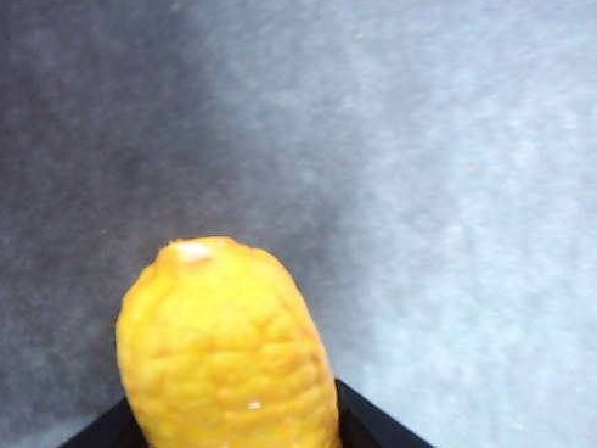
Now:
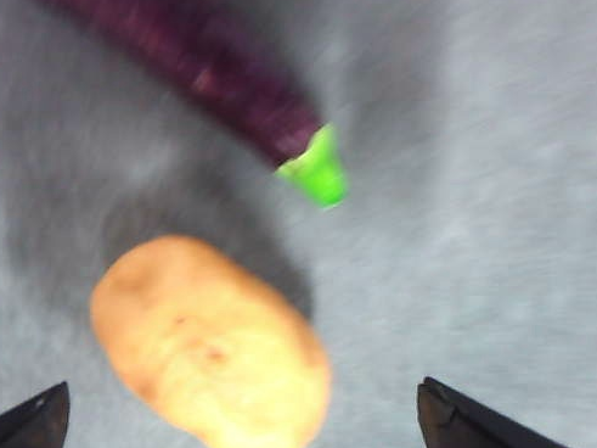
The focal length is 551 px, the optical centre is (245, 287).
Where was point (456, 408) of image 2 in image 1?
on the gripper
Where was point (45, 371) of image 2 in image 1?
out of view
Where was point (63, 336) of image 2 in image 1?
out of view
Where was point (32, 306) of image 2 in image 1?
out of view
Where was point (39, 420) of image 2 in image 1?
on the gripper
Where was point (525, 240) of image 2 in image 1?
out of view
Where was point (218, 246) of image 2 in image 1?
out of view
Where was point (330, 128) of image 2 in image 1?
out of view
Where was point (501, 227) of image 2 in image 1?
out of view
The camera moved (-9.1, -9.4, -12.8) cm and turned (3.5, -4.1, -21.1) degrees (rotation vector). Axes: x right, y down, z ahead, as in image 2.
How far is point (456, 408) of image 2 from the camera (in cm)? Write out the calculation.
Same point in image 1: it moves with the camera, so can't triangulate
Depth ≈ 11.4 cm
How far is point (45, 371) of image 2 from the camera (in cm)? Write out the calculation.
Same point in image 1: out of view, so can't triangulate
Depth ≈ 22.5 cm
